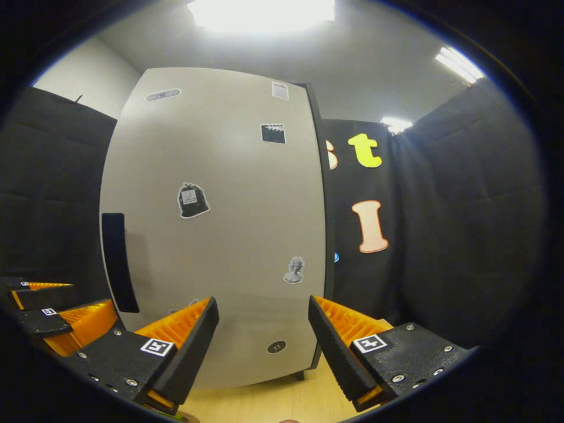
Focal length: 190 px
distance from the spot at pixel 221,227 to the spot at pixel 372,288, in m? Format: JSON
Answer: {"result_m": 0.879}
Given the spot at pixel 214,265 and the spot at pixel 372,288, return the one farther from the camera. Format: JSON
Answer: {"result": "spot at pixel 372,288"}
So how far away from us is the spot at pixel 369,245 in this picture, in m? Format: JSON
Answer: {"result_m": 0.843}
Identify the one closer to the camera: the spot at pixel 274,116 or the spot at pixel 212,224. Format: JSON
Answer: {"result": "spot at pixel 212,224"}
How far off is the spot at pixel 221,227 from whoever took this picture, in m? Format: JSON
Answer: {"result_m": 0.212}
